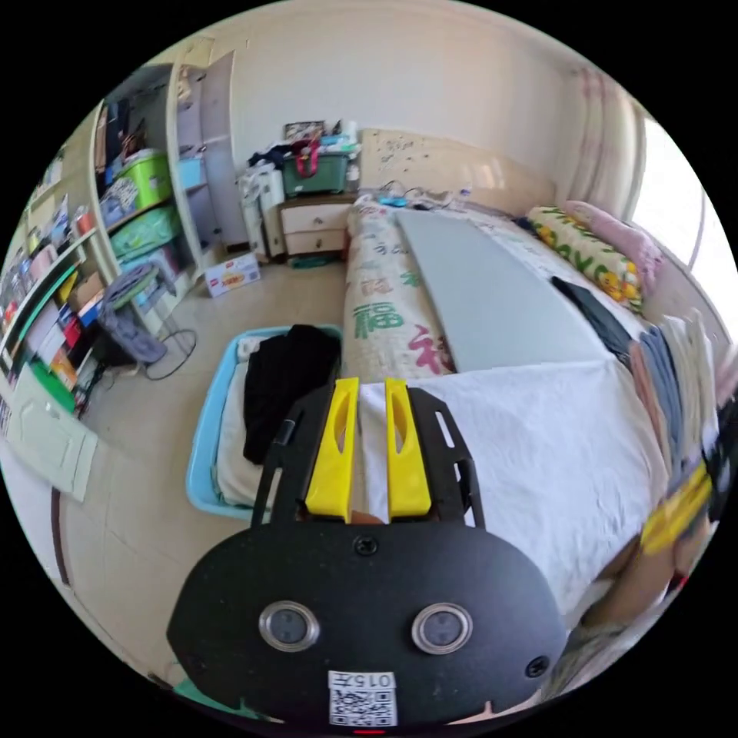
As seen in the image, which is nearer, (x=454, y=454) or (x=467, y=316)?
(x=454, y=454)

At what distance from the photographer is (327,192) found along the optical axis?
140.0 centimetres

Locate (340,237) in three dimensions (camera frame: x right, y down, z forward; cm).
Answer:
(-23.7, -108.8, 148.8)

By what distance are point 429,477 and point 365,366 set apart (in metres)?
0.30

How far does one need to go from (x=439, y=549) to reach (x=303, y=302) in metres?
1.48

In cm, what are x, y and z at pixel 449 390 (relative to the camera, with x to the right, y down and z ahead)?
(11.5, 2.2, 30.2)

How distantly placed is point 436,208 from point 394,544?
1888 mm

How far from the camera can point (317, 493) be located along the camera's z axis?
0.06 m

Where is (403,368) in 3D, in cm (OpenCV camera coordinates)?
(5.2, -1.1, 34.5)

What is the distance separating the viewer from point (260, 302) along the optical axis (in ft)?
4.42

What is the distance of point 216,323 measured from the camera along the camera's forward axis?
121.7 centimetres

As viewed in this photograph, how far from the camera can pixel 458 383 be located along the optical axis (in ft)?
1.00

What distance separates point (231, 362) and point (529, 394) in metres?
0.84

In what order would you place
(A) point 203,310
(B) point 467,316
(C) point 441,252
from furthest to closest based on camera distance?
(A) point 203,310
(C) point 441,252
(B) point 467,316

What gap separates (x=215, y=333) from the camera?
115.4cm

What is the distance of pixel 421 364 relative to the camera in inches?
13.85

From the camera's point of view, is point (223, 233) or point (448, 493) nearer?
point (448, 493)

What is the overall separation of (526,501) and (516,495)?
0.062 ft

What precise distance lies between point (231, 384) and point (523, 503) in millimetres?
801

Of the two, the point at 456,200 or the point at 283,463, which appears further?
the point at 456,200

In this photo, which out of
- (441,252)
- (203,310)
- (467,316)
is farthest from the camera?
(203,310)

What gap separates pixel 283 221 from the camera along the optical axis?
131.9 cm

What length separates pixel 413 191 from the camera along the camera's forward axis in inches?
50.67
